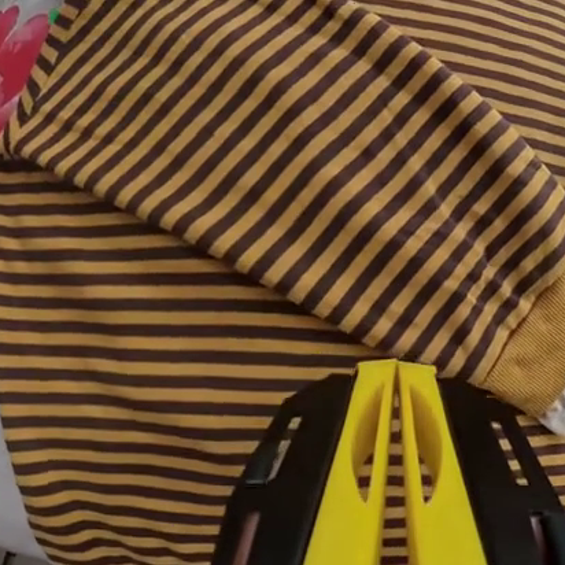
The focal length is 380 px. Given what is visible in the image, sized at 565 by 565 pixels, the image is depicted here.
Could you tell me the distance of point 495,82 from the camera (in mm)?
196

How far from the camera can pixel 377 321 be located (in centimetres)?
19.4

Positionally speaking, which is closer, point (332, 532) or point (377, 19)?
point (332, 532)

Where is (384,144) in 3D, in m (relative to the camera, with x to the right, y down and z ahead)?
(0.051, -0.076, 0.200)

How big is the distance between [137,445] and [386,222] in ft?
0.607

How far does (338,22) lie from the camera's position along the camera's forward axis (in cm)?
20.0

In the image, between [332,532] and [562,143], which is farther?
[562,143]

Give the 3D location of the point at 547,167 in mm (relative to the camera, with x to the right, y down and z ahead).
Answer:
(153, -78, 193)

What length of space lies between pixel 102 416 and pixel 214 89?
0.189 meters

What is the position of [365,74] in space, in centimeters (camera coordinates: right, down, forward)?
(3.9, -11.8, 20.1)

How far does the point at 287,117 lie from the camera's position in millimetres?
202

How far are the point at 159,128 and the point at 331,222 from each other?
0.361ft

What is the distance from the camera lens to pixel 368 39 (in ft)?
0.648

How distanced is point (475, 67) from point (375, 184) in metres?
0.102

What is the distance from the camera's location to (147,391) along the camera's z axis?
0.208m

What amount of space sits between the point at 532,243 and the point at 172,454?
0.236 metres

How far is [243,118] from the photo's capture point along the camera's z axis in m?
0.206

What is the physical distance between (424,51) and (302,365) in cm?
18.8

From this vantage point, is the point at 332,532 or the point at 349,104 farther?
the point at 349,104

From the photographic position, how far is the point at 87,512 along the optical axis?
0.209 meters

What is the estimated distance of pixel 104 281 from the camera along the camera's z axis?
0.213 m
